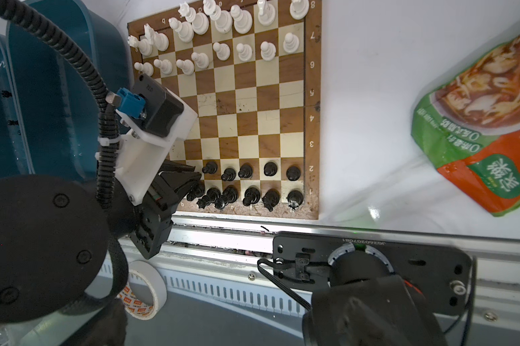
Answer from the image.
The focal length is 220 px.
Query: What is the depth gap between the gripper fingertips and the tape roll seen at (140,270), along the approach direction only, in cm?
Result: Something like 21.3 cm.
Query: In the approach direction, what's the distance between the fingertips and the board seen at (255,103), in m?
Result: Still 0.205 m.
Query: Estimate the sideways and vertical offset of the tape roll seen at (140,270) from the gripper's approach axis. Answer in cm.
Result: It's 15.3 cm to the left and 20.1 cm down in the gripper's frame.
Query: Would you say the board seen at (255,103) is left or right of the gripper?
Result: From what I can see, right.
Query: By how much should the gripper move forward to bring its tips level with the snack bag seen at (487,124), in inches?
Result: Approximately 5.1 in.
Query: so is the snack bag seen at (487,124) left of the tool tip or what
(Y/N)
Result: N
